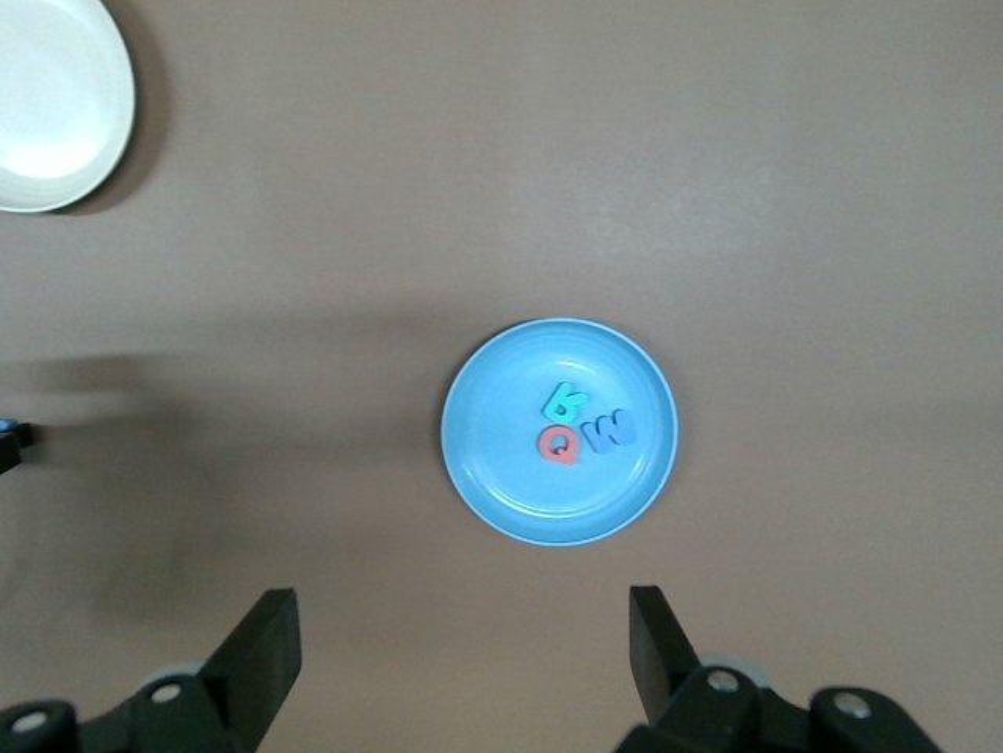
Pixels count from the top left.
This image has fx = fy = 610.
### How wide does the blue plate measure in millimetres? Roughly is fine.
197

